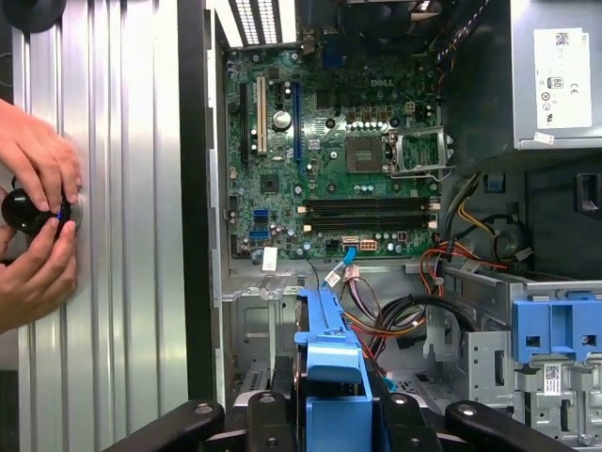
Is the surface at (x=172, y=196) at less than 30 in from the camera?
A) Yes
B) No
A)
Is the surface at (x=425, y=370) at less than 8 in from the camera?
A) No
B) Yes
A)
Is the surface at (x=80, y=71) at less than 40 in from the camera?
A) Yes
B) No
A)
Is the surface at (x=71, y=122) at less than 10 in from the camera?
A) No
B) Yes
A)
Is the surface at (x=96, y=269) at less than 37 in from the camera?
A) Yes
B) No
A)
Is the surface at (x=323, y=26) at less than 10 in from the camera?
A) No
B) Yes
A)
